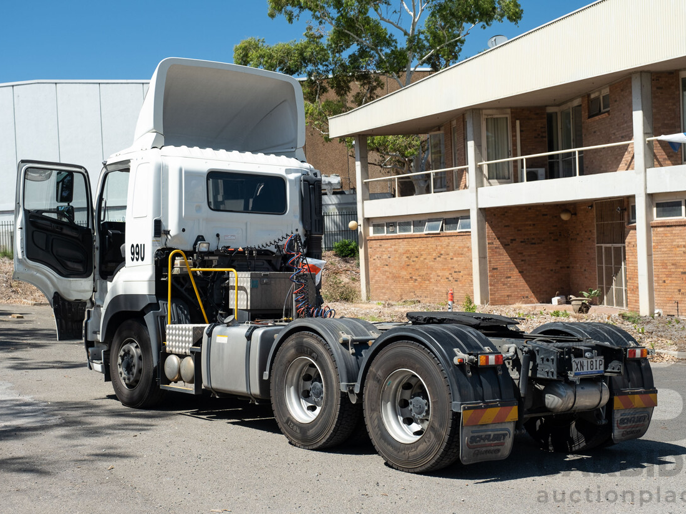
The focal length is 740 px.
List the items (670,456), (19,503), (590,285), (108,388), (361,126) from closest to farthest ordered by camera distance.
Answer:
(19,503), (670,456), (108,388), (590,285), (361,126)

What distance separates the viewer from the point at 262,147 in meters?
10.8

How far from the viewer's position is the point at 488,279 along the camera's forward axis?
933 inches

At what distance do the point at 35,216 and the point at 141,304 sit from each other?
2.23m

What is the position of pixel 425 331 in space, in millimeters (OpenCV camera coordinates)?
(676, 613, 6080)

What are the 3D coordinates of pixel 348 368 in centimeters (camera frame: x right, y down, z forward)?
(5, 101, 668)

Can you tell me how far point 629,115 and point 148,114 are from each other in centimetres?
1515

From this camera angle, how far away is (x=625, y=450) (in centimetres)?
707

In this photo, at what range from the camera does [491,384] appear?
583 cm

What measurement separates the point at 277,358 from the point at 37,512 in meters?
2.77

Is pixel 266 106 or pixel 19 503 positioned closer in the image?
pixel 19 503

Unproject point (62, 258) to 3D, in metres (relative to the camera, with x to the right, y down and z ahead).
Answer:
(-3.91, 0.02, 10.22)

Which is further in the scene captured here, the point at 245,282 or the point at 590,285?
the point at 590,285

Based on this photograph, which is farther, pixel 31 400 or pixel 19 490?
pixel 31 400

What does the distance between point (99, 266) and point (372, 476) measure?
5.60m

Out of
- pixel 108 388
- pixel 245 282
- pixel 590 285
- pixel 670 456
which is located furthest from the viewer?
pixel 590 285

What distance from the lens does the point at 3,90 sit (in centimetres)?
4425

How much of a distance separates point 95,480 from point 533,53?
18304 mm

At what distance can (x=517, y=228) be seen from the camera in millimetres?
24015

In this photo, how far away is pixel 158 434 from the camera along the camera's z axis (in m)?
7.75

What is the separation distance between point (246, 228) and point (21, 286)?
22.2m

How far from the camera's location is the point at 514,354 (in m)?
6.05

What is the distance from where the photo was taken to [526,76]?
840 inches
